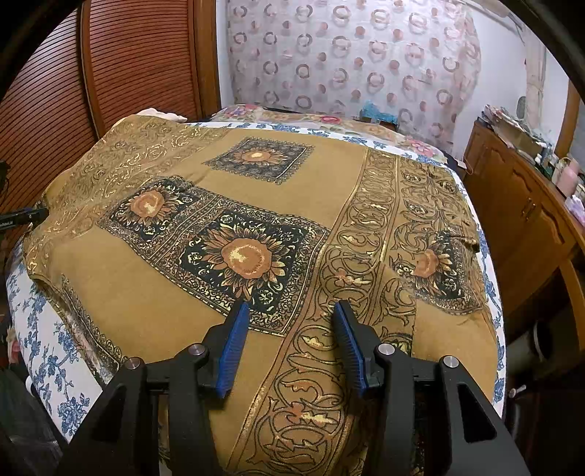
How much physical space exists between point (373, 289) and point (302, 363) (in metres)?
0.06

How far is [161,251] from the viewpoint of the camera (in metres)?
0.14

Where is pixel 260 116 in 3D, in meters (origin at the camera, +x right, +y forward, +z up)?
(-0.190, 1.188, 0.806)

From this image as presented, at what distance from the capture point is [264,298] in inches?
4.87

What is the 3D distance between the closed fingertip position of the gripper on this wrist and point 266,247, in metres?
0.05

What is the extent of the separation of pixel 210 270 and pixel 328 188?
0.417 feet

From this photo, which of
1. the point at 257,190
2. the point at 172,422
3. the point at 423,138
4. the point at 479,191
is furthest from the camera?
the point at 423,138

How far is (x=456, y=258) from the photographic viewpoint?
0.460 feet

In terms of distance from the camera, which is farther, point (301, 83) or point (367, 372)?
point (301, 83)

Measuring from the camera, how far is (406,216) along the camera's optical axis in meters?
0.17

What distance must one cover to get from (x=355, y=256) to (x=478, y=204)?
5.804ft

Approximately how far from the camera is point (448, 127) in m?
1.37

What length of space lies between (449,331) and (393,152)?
0.820 feet

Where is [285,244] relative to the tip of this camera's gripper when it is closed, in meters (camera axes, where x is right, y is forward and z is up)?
(-0.005, 0.023, 0.041)

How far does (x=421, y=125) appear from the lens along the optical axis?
146.3 cm

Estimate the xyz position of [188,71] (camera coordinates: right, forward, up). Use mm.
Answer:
(-563, 853, 978)

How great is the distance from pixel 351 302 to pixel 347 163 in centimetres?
17.1

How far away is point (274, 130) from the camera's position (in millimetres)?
304

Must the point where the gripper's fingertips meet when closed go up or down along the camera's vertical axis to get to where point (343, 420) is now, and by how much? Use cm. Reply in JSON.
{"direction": "down", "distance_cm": 3.9}

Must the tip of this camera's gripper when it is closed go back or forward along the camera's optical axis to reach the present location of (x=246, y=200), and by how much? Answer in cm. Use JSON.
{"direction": "forward", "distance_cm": 5.6}

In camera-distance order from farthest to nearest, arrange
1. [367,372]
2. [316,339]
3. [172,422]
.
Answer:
1. [316,339]
2. [367,372]
3. [172,422]

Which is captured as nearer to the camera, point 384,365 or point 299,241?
point 384,365

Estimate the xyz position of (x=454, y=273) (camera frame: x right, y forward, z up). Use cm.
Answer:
(11.6, 13.2, -1.6)

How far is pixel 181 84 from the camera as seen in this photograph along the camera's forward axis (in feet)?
2.83

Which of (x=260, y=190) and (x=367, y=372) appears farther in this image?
(x=260, y=190)

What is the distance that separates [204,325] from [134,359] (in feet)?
0.16

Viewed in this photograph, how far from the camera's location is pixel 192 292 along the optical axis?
0.12 meters
